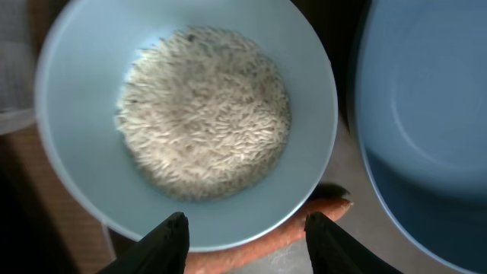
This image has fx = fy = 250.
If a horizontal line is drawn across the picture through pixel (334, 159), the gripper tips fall below it.
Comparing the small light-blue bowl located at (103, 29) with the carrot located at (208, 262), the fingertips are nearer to the carrot.
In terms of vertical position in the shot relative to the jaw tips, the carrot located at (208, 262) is further down.
